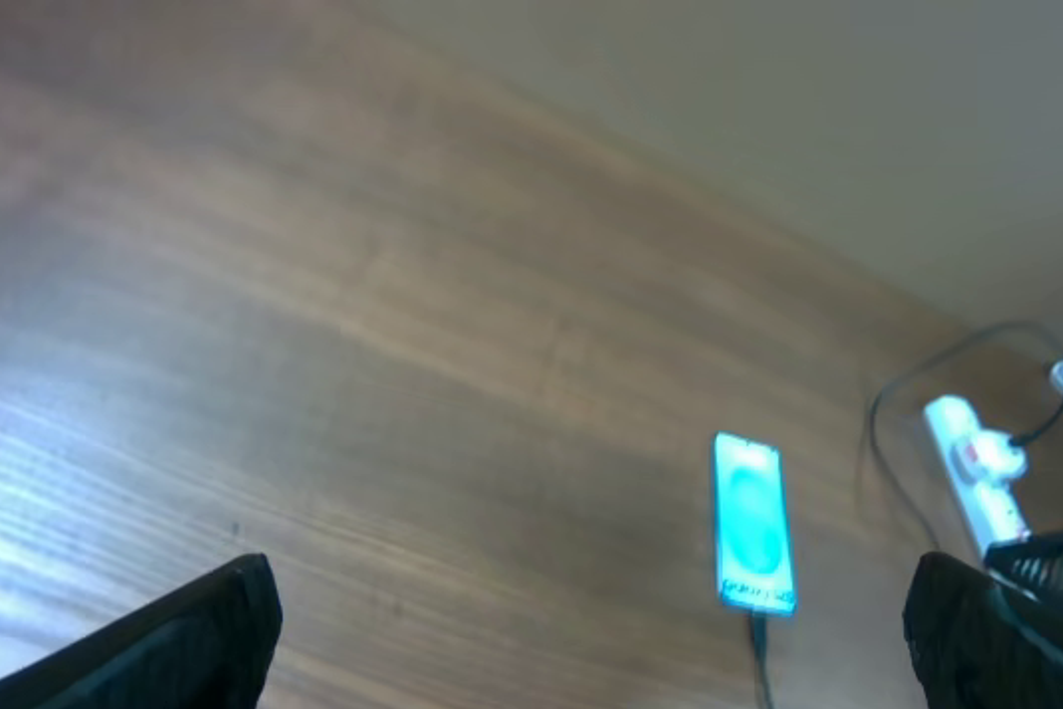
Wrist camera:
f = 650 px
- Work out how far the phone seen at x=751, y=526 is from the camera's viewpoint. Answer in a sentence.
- The phone seen at x=751, y=526 appears at a camera distance of 53.1 cm.
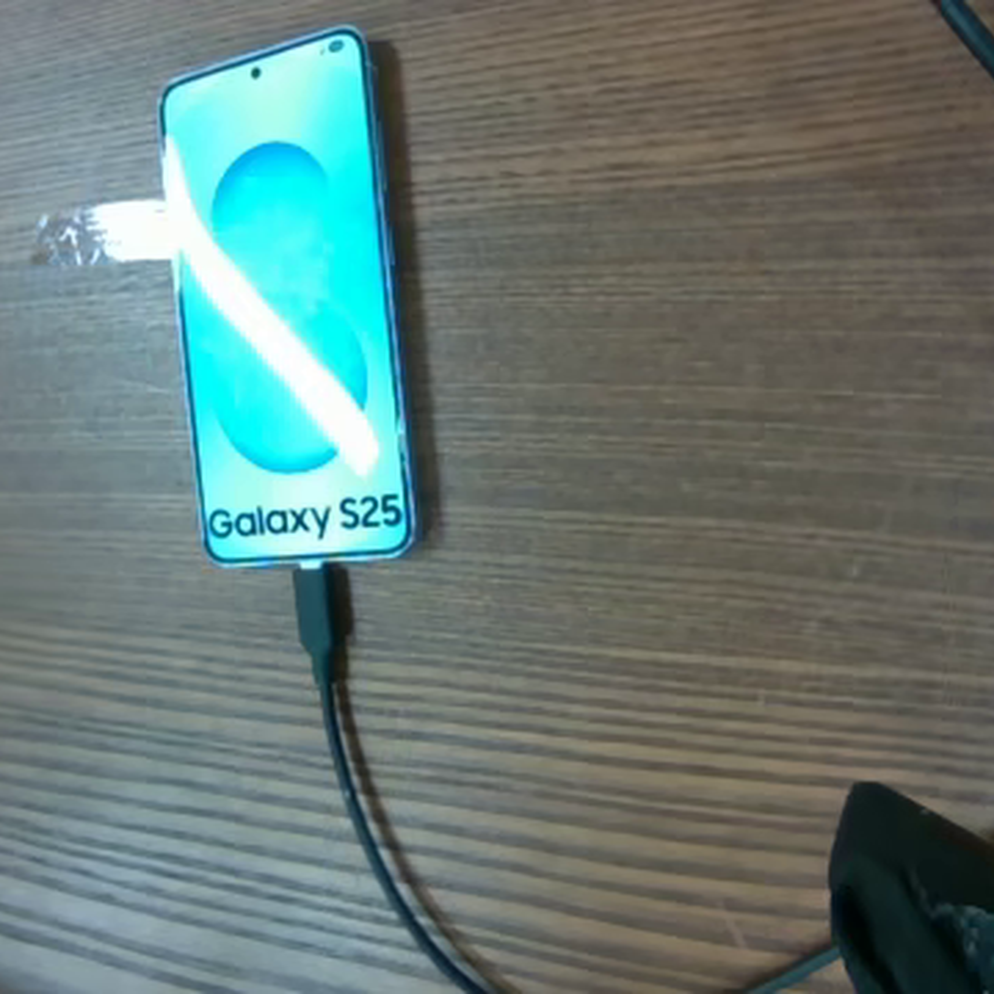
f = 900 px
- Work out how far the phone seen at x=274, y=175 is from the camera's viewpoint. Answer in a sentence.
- The phone seen at x=274, y=175 appears at a camera distance of 25.6 cm.
